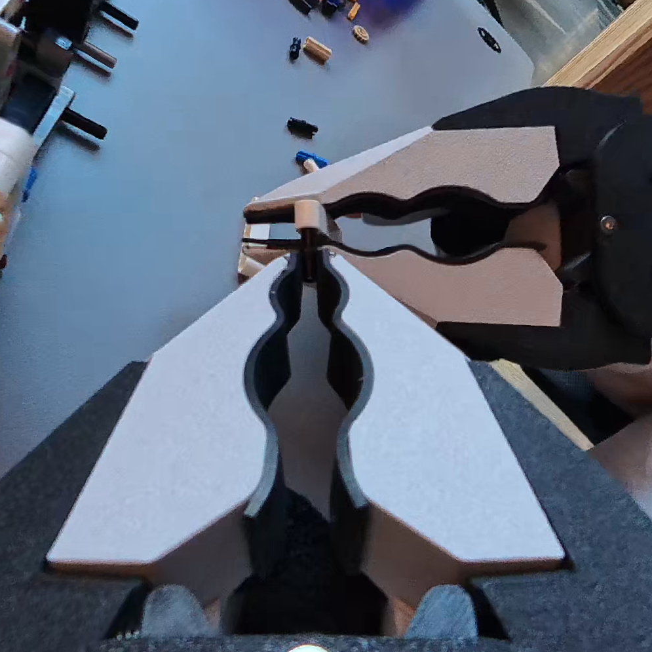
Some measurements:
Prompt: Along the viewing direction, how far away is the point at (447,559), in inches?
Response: 2.6in

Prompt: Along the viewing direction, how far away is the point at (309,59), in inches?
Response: 12.2in

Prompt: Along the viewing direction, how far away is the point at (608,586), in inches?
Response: 2.5in

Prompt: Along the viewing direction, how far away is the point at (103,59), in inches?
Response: 8.1in

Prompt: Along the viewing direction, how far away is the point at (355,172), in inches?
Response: 6.3in

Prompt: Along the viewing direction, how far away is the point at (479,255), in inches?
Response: 6.5in

